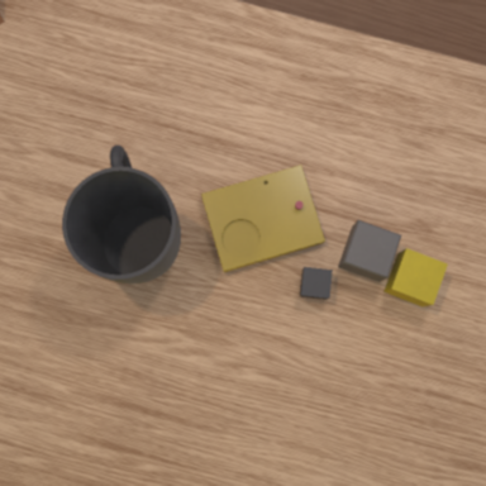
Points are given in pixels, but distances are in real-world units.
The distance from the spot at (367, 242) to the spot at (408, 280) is 49 mm.
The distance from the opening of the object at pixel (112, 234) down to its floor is 114 mm.
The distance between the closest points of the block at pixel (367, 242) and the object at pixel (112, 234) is 146 mm.
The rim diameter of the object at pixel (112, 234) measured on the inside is 84 mm.
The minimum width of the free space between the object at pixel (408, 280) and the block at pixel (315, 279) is 53 mm.
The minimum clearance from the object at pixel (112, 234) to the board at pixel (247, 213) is 29 mm.
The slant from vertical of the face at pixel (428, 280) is 90°.
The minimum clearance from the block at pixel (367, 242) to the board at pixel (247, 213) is 20 mm.
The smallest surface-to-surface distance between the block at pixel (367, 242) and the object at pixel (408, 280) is 7 mm.
